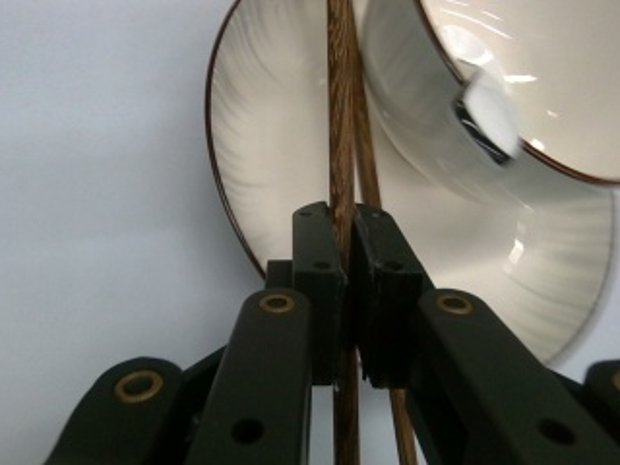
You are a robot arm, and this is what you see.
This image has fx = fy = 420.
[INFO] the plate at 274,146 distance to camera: 16.0 cm
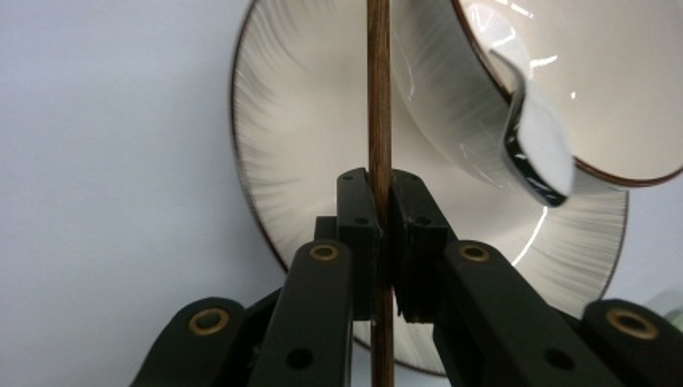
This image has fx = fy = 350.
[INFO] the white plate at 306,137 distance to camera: 13.4 cm
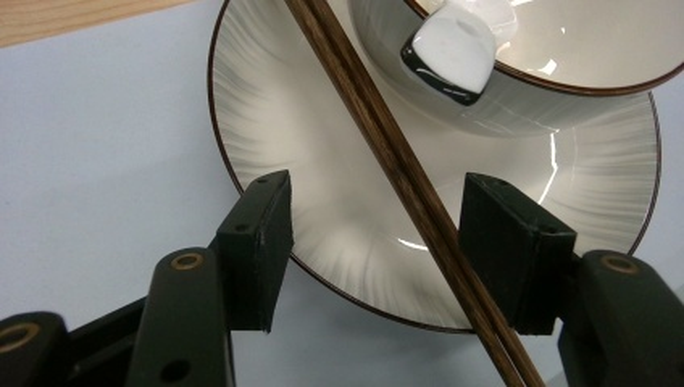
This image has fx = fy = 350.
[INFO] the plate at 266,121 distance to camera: 14.0 cm
